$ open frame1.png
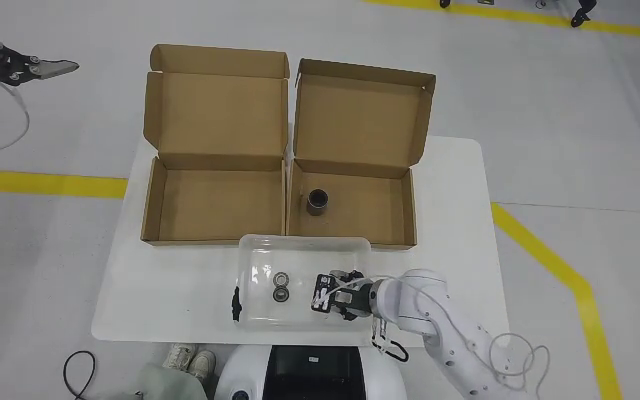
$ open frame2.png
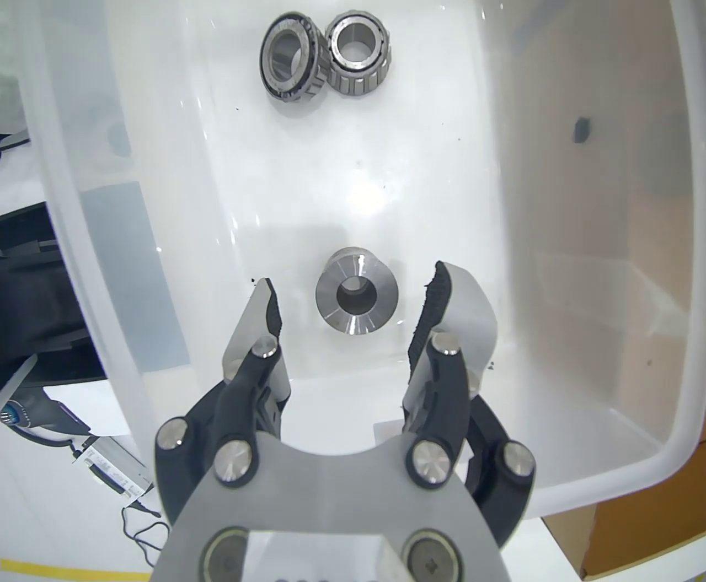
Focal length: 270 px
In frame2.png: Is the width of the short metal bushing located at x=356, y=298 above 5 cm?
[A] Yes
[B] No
[B] No
